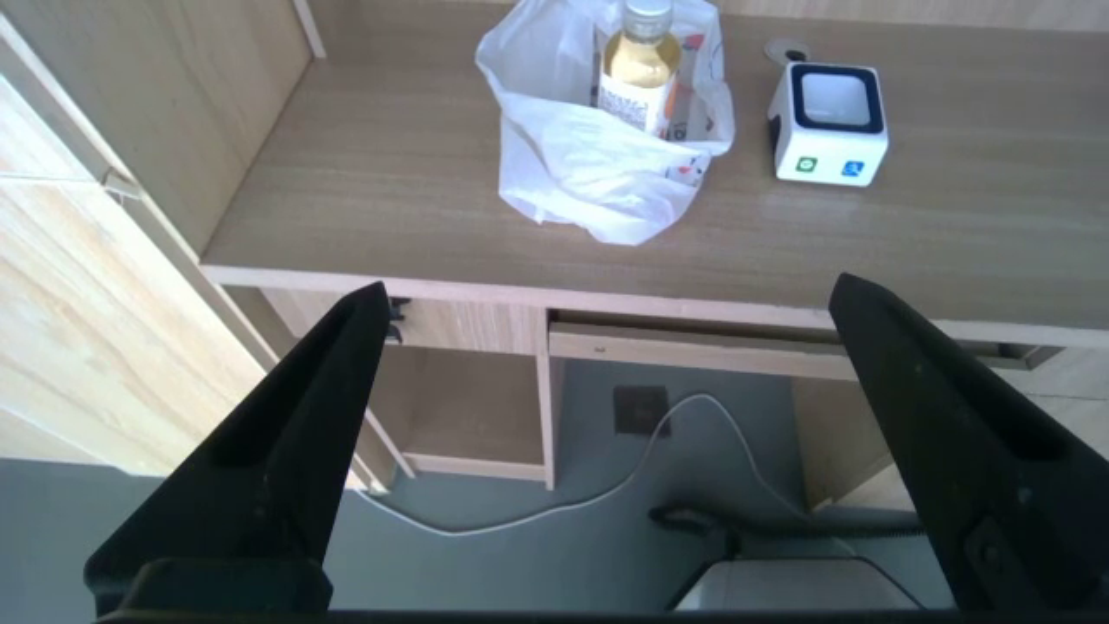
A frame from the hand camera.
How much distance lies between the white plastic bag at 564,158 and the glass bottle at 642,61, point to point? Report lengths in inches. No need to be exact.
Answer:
4 in.
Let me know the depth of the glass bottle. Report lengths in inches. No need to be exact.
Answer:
18 in.
